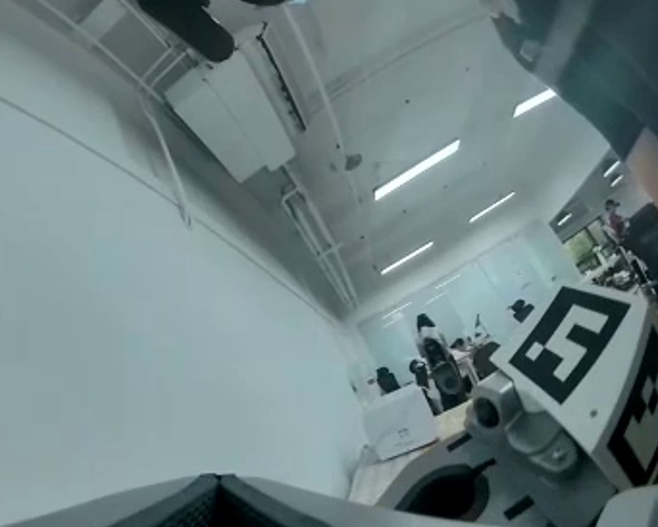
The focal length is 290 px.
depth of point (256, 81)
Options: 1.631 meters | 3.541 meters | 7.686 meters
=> 1.631 meters
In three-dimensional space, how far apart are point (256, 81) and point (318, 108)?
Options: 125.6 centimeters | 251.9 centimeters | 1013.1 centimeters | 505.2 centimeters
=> 125.6 centimeters
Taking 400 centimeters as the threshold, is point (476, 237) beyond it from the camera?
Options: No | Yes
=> Yes
